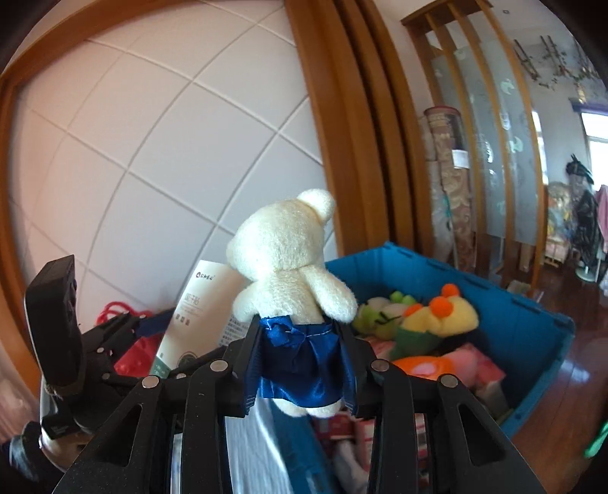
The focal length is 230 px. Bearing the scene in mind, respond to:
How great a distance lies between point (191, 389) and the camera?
0.060 metres

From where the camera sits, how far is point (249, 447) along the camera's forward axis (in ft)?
1.314

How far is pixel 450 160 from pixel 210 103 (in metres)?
1.093

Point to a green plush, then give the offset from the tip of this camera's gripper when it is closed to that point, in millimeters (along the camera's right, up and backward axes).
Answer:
(376, 312), offset (168, -80, -359)

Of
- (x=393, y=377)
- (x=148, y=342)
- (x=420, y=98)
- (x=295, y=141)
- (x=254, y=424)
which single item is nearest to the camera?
(x=393, y=377)

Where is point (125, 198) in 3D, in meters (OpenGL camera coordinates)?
(-0.634, 0.221, -0.659)

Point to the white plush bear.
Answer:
(289, 262)

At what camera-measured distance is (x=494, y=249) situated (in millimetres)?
1093

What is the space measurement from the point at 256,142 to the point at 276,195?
0.218 m

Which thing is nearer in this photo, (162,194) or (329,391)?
(329,391)

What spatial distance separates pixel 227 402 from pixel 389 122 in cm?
100.3

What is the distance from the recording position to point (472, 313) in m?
0.325

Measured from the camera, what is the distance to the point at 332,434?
235 millimetres

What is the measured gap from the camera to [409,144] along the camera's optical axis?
0.839 m

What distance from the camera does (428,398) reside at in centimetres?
6.0

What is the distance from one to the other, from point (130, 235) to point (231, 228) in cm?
39.7

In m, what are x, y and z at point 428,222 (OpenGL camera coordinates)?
(0.594, 0.172, -0.959)

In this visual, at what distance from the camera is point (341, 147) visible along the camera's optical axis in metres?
0.780

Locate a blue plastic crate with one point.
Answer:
[532,323]

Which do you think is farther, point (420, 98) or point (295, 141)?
point (420, 98)
